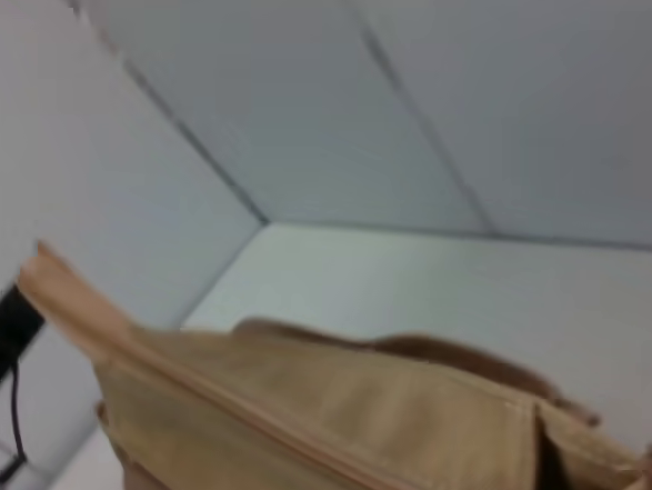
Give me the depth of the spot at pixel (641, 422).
The depth of the spot at pixel (641, 422) is 15.7 inches.

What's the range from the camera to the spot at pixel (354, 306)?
The distance between the lens and the spot at pixel (354, 306) is 26.0 inches.

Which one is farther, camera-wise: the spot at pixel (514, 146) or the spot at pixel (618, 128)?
Of the spot at pixel (514, 146) and the spot at pixel (618, 128), the one with the larger depth is the spot at pixel (514, 146).

